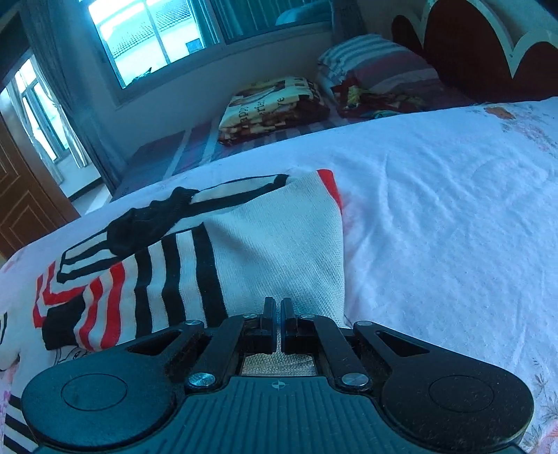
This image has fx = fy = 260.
Work out how far the bedsheet @ <435, 224> is from the camera's viewpoint. I need it in inches.
around 8.3 inches

does the folded blanket @ <272, 108> exceed 20 inches in distance from the camera
True or false?
true

What's the z-distance of the surface at <440, 384> from the camera? I need it in inches.
around 1.9 inches

From this vantage point, how far off is the surface at <217, 251>? I need it in inches.
around 9.7 inches

How much distance separates the camera from the surface at <398, 418>? I need it in inches.
around 1.6 inches

Now find how far the bedsheet @ <435, 224> is from the folded blanket @ <272, 108>. I need it in inches.
around 39.6 inches

Depth to the surface at <249, 134>, please. I need it in inches.
around 43.3 inches

